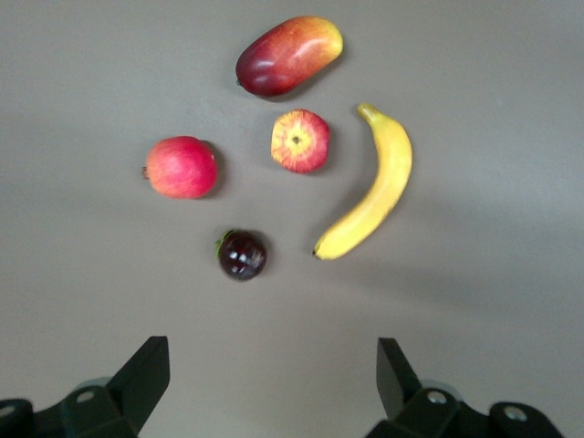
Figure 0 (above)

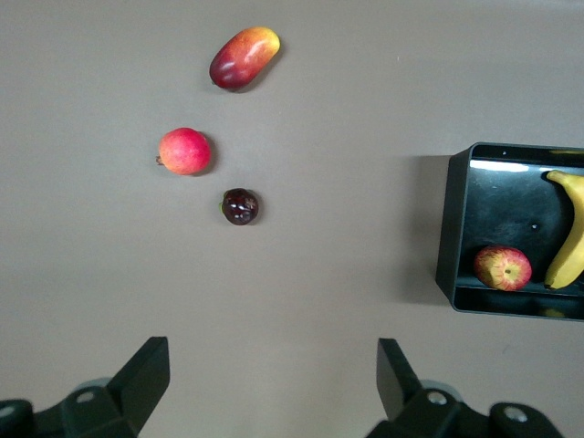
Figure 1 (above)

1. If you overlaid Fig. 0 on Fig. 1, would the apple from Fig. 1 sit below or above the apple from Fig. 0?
Below
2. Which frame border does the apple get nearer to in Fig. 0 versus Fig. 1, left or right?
Left
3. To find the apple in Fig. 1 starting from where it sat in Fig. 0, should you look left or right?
Right
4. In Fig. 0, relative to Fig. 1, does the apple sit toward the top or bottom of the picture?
Top
